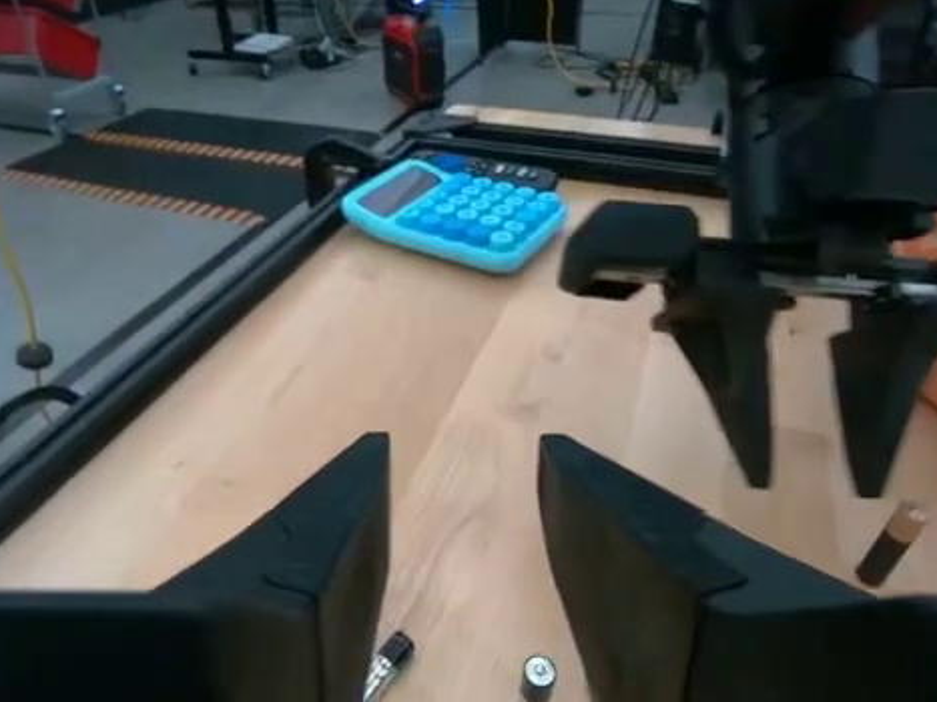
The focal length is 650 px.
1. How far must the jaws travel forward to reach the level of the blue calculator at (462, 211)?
Along the gripper's pointing direction, the blue calculator at (462, 211) lies ahead of the fingertips by 40.1 centimeters.
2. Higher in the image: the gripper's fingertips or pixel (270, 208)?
In the image, pixel (270, 208) appears higher than the gripper's fingertips.
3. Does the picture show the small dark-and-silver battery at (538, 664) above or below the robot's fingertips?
The small dark-and-silver battery at (538, 664) appears below the robot's fingertips in the picture.
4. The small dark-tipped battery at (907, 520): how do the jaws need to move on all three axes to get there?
Expressed in the hand's own frame, the displacement to the small dark-tipped battery at (907, 520) is 17.3 centimeters right, 8.7 centimeters down and 10.8 centimeters forward.
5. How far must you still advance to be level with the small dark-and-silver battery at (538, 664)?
Moving straight along its axis, the tool tip reaches the level of the small dark-and-silver battery at (538, 664) after 5.7 centimeters.
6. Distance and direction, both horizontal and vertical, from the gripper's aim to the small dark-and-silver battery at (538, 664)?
In the wrist camera view, aligning the jaws with the small dark-and-silver battery at (538, 664) takes a move of 2.7 centimeters right and 10.4 centimeters down.
